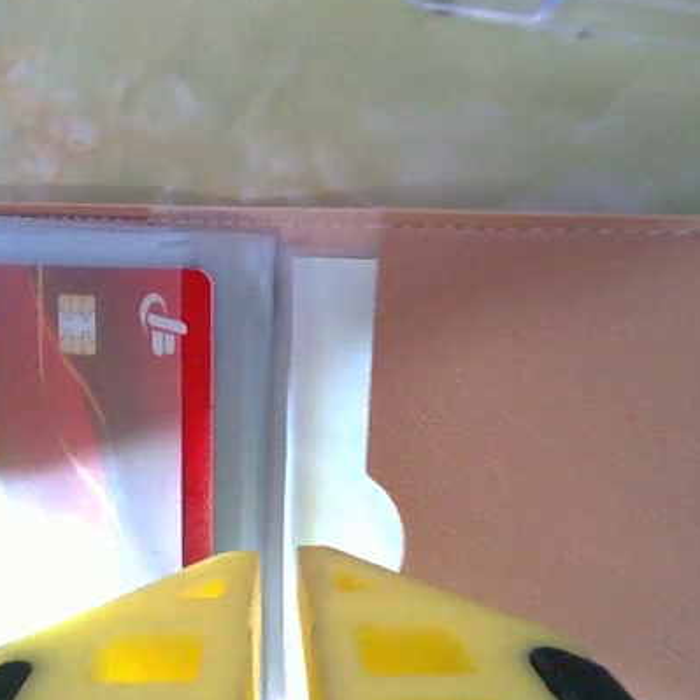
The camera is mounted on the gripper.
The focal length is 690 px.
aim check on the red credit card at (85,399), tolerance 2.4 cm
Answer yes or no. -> No.
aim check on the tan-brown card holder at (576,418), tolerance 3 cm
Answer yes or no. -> No.
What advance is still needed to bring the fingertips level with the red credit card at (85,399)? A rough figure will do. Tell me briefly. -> Around 4 cm forward.
